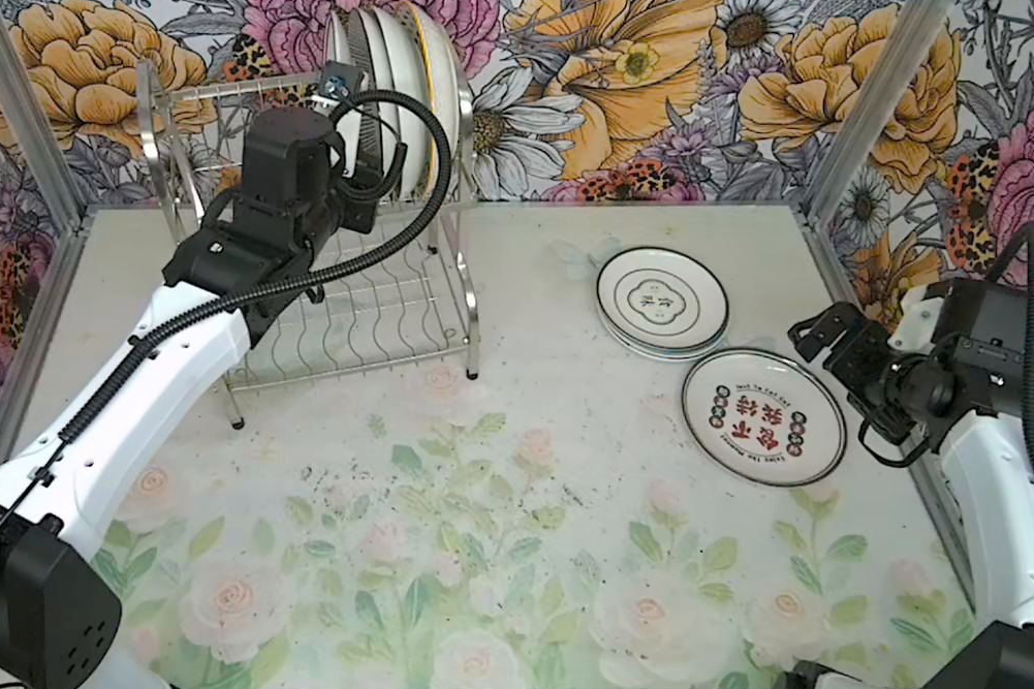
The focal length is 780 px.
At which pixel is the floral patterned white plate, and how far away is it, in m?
(750, 408), 1.008 m
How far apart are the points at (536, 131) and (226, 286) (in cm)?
74.2
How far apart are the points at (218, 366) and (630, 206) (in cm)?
91.2
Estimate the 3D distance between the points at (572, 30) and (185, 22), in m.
0.512
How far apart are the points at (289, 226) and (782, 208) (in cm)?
97.9
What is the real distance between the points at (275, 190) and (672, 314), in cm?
69.6
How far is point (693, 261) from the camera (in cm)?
112.5
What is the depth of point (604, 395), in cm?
102.8
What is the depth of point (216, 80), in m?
1.097
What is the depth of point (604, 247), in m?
1.195
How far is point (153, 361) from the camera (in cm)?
50.0
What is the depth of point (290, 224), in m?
0.577
